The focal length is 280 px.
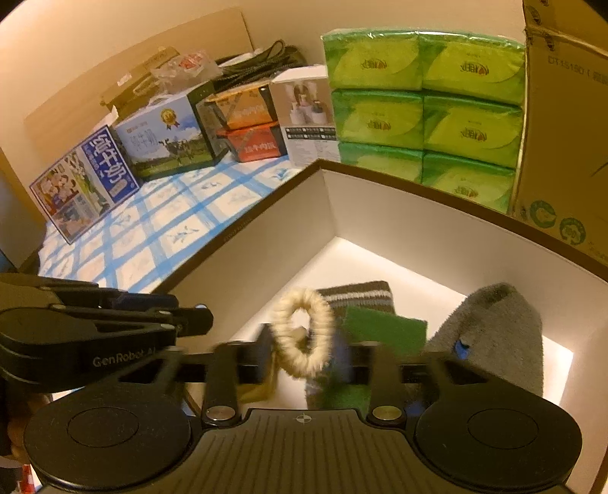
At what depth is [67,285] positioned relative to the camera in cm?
14.0

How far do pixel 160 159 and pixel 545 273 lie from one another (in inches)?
32.01

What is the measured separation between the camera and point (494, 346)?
174 mm

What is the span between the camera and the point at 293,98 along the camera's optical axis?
16.59 inches

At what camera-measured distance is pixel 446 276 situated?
0.273 meters

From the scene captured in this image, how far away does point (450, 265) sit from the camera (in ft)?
0.847

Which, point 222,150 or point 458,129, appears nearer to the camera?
point 458,129

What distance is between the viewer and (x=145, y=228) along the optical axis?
21.00 inches

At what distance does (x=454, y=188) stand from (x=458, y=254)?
15.5 cm

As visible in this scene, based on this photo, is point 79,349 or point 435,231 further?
point 435,231

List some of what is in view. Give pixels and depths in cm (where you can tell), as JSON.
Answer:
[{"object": "green sponge", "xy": [384, 329], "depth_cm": 21.7}, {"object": "grey sock", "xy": [490, 331], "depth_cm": 18.2}, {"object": "cream fluffy scrunchie", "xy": [302, 334]}, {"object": "white-lined cardboard box", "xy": [437, 213], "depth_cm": 23.2}, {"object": "striped sock", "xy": [357, 296], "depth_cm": 28.5}]

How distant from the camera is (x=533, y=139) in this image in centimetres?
22.2

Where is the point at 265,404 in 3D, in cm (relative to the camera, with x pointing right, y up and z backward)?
(-3.6, -13.5, -24.3)

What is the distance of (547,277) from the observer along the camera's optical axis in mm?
174

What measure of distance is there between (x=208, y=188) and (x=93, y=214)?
388 millimetres

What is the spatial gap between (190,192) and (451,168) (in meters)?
0.516

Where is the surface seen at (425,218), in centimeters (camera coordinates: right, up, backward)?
(11.4, 4.0, -24.5)

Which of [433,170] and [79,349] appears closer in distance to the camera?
[79,349]
